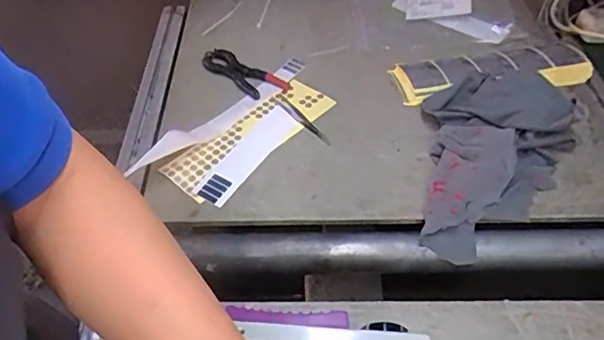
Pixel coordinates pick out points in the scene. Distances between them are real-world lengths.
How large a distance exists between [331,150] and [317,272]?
17.3 cm

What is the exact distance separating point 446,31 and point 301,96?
0.291 meters

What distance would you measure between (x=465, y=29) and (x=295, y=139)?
0.377m

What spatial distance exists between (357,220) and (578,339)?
0.252 m

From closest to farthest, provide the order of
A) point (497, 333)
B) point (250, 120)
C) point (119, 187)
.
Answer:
point (119, 187)
point (497, 333)
point (250, 120)

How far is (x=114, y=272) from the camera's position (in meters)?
0.299

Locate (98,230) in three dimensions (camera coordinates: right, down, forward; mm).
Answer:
(-116, 35, 300)

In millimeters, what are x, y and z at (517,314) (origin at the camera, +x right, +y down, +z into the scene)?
(216, 145, 546)

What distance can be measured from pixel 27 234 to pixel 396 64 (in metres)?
0.621

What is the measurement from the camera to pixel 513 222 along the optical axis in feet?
2.098

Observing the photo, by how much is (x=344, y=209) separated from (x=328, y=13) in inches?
16.89

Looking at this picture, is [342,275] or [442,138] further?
[442,138]

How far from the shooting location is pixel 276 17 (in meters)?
0.931

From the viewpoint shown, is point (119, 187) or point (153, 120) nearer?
point (119, 187)

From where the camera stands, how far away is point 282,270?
61.0 cm

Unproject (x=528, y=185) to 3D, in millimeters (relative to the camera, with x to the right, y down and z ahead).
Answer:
(274, 19, 664)

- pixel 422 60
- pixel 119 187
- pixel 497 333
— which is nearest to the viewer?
pixel 119 187

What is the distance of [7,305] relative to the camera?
0.244m

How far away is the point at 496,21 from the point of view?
87.1 cm

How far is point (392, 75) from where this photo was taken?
2.655 feet

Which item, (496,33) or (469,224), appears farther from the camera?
(496,33)

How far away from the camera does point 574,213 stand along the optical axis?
639 mm

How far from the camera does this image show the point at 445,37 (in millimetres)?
886
